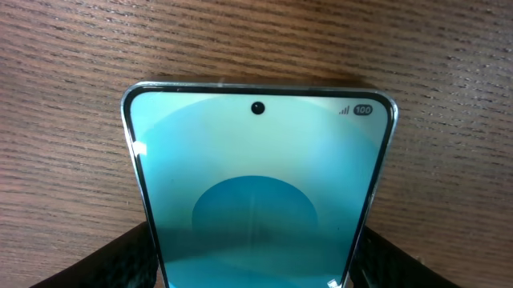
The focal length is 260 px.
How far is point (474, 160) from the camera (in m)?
0.083
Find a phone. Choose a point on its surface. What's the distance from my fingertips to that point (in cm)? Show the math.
Where the fingertips would meet: pixel (254, 236), depth ≈ 9.5 cm
Phone: pixel (259, 155), depth ≈ 7.0 cm
Ahead = object depth - fingertip depth = 7.0 - 9.5 = -2.5 cm
Right of the fingertips ≈ 0.2 cm
Down from the fingertips ≈ -3.1 cm
Distance = sqrt(ahead^2 + right^2 + down^2) = sqrt((-2.5)^2 + 0.2^2 + (-3.1)^2) = 4.0 cm
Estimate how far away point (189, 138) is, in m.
0.068
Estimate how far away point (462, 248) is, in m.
0.102
